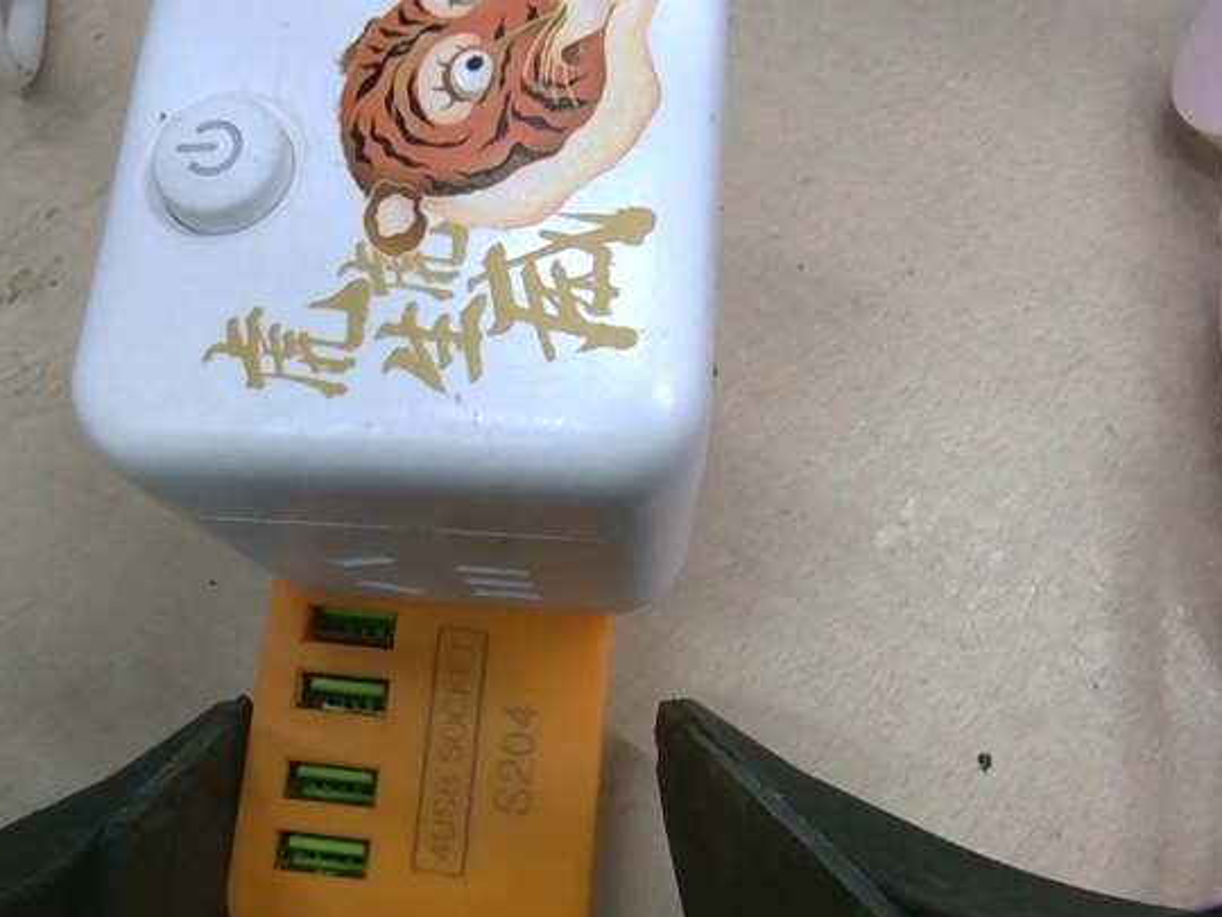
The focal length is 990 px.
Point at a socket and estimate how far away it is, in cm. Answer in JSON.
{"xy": [422, 872], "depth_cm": 12.7}
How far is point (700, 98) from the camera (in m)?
0.080
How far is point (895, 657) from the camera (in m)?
0.162
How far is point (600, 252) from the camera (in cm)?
7.7
